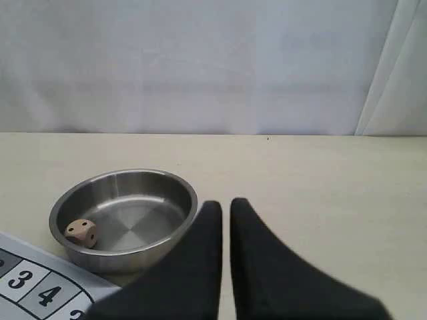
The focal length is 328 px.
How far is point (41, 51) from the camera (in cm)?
61.7
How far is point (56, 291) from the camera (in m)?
0.349
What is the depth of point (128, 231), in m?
0.437
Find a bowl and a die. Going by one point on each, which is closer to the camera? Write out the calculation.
Bowl: pixel (120, 261), depth ≈ 35.7 cm
Die: pixel (81, 232), depth ≈ 39.6 cm
Compare the depths: 35.7 < 39.6
Closer: bowl
